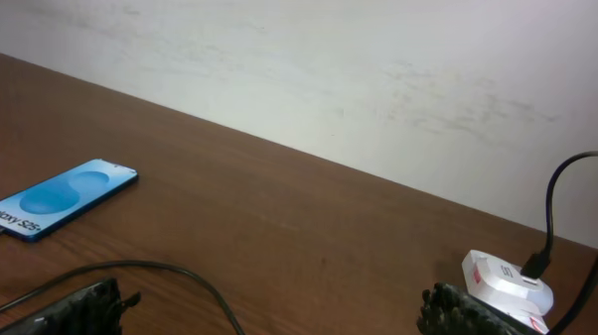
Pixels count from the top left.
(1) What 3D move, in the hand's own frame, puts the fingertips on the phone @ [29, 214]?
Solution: 25.7 cm left, 10.0 cm down, 21.0 cm forward
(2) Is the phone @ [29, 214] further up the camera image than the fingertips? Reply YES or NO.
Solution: YES
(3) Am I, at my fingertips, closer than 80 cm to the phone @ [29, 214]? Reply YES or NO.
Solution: YES
